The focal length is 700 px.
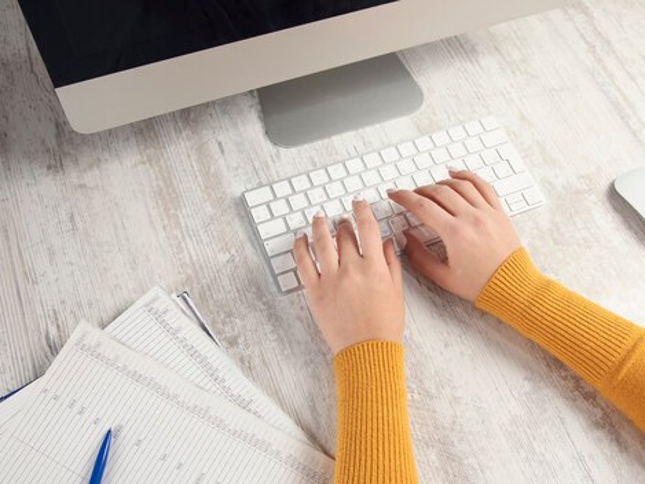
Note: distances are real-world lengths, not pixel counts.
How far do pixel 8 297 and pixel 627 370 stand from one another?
56 cm

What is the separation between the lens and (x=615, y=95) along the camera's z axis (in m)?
0.81

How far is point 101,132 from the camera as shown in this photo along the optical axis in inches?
29.7

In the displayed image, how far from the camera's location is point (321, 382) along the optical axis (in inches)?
24.7

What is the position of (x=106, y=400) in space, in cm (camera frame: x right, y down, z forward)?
(-18, 13, 59)

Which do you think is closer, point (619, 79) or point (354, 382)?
point (354, 382)

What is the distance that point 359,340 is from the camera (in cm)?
61

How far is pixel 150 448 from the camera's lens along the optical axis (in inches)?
22.5

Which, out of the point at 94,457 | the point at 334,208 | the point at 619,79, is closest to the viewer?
the point at 94,457

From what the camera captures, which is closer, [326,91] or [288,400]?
[288,400]

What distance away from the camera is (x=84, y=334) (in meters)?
0.61

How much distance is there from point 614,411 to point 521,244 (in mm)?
182

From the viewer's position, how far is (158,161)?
74cm

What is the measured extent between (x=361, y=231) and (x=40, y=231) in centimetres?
31

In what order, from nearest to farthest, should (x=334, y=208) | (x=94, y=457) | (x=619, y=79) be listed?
(x=94, y=457) → (x=334, y=208) → (x=619, y=79)

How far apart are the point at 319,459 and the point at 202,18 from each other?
39cm

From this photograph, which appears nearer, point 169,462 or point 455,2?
point 169,462

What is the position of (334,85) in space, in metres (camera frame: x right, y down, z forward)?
(0.01, -0.18, 0.79)

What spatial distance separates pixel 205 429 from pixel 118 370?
0.09m

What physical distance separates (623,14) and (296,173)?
1.62 feet

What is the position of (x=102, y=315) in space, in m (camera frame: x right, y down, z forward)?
(-0.20, 0.07, 0.64)

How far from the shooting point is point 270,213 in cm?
69

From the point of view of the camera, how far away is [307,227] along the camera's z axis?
2.25ft
